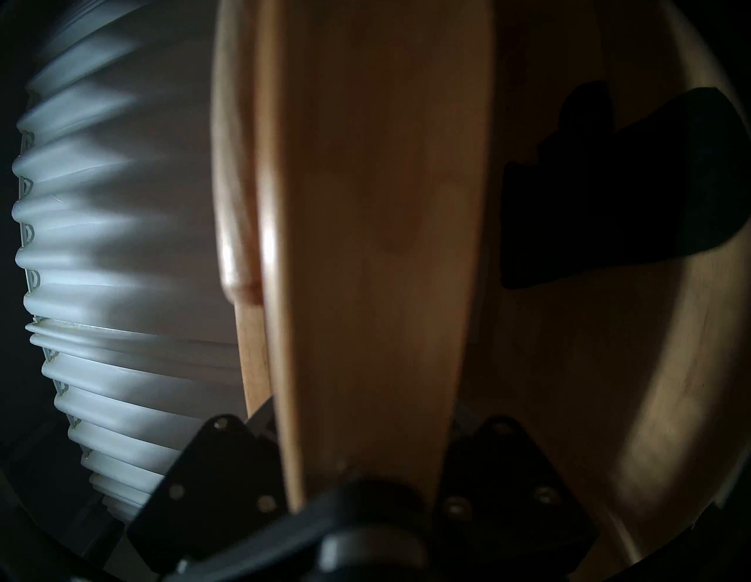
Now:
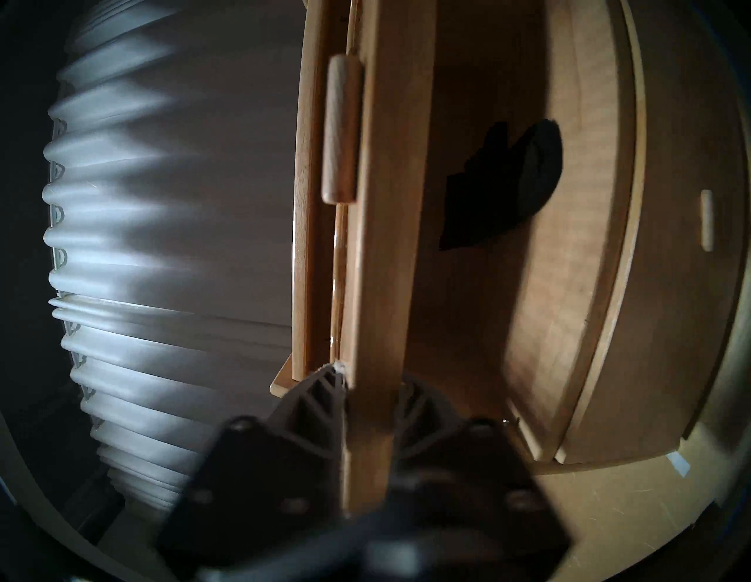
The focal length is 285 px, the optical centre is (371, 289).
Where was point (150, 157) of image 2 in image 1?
[116, 164]
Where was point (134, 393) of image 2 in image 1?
[119, 423]
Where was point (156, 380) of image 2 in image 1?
[140, 409]
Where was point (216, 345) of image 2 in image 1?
[200, 372]
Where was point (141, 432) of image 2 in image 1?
[131, 462]
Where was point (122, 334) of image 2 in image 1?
[101, 361]
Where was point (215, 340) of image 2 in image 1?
[198, 366]
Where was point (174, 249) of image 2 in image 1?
[146, 267]
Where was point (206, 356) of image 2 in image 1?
[191, 384]
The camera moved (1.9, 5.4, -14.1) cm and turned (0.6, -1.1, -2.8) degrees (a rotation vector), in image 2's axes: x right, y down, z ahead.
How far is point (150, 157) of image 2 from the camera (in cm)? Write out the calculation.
Same point in image 1: (116, 164)
Lens distortion: too large to triangulate
Estimated depth ~ 102.8 cm
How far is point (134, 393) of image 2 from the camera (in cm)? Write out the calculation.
Same point in image 1: (119, 423)
Lens distortion: too large to triangulate
Estimated depth ~ 129.0 cm
